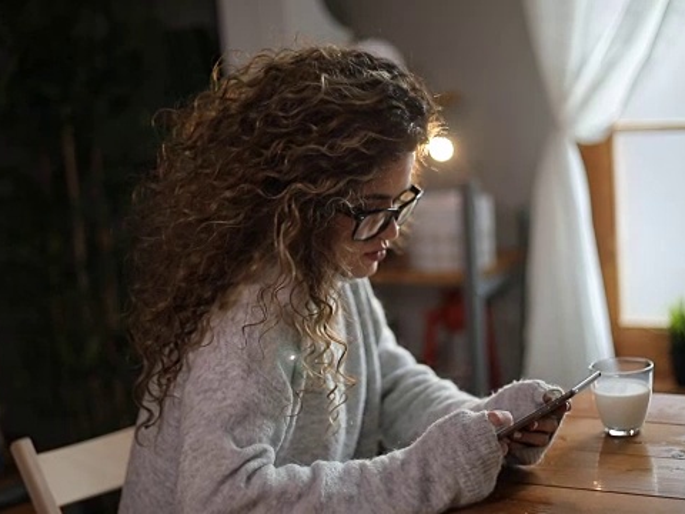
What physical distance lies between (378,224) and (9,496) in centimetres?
168

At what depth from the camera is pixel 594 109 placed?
2680mm

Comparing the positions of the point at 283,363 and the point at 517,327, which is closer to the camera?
the point at 283,363

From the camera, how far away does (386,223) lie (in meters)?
1.63

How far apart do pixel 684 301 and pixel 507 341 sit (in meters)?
0.48

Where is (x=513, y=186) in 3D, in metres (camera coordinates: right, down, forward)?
(0.42, -0.17, 2.98)

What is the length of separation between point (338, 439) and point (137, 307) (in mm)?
347

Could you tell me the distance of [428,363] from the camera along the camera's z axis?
310cm

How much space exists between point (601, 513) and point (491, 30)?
5.69 feet

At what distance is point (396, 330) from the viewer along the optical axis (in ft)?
10.5

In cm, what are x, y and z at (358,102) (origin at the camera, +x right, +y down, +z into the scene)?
(2, -20, 159)

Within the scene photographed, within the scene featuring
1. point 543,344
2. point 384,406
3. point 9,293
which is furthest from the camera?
point 9,293

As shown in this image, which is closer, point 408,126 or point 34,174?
point 408,126

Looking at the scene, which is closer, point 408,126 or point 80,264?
point 408,126

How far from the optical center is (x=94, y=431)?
11.4ft

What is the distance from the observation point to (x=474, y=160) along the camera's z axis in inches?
119

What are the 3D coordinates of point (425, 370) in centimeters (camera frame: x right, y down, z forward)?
(13, 18, 194)

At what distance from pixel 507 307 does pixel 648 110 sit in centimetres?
61

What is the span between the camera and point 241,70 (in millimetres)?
1715

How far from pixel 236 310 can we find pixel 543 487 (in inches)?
17.8

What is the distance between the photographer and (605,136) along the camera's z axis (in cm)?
272

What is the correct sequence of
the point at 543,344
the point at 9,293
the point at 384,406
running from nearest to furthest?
the point at 384,406
the point at 543,344
the point at 9,293

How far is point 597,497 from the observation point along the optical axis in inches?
58.3
